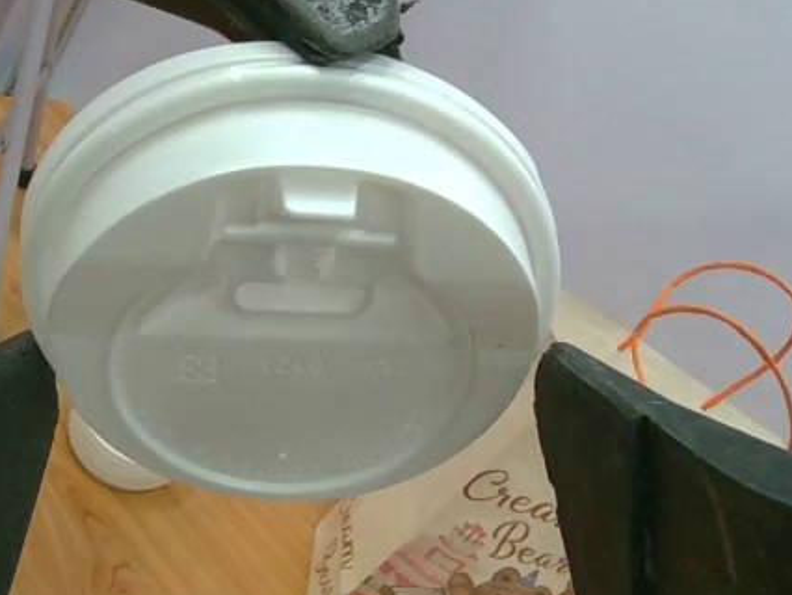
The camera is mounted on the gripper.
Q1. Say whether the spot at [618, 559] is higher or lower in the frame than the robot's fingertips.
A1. lower

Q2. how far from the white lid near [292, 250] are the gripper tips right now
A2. approx. 0.047 meters

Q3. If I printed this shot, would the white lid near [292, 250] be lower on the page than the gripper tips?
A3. no

